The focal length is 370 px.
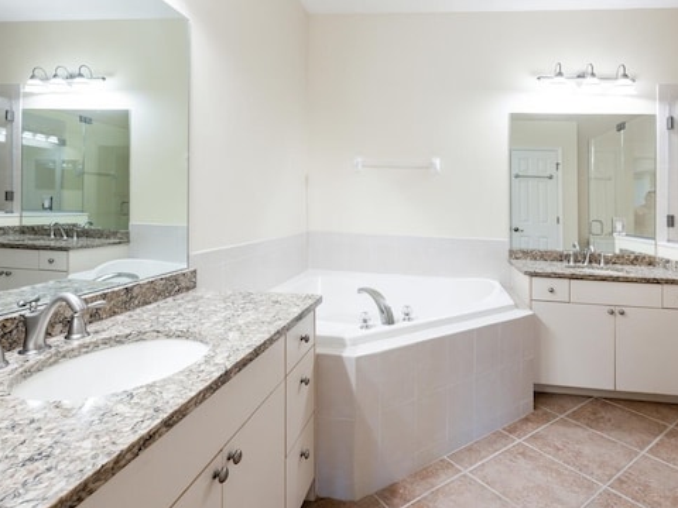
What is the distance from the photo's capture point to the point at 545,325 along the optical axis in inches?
85.9

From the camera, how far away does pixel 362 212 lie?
2.92m

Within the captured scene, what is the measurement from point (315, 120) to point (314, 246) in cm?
99

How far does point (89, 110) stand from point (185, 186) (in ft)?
1.42

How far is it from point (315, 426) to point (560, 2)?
3052 millimetres

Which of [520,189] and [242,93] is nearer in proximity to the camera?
[242,93]

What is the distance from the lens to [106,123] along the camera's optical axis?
130 cm

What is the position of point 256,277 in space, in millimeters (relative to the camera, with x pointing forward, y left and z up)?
(2187, 454, -129)

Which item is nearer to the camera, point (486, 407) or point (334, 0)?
point (486, 407)

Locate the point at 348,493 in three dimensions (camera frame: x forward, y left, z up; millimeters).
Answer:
(1519, -47, -953)

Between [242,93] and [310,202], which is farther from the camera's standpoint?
[310,202]

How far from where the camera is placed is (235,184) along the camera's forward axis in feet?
6.46

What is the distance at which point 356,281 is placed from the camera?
9.23 feet

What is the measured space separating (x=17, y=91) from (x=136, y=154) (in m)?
0.43

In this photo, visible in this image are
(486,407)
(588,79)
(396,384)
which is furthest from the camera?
(588,79)

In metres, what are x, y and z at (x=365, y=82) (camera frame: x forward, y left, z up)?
(2.85, -0.22, 1.33)

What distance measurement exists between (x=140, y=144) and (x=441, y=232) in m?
2.04

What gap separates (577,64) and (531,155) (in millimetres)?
717

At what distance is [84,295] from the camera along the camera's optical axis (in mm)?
1190

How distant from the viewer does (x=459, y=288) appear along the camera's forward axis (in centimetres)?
262

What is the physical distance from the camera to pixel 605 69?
8.04ft

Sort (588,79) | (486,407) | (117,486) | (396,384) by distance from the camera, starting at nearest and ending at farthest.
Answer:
(117,486) < (396,384) < (486,407) < (588,79)

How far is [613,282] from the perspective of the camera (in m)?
2.06
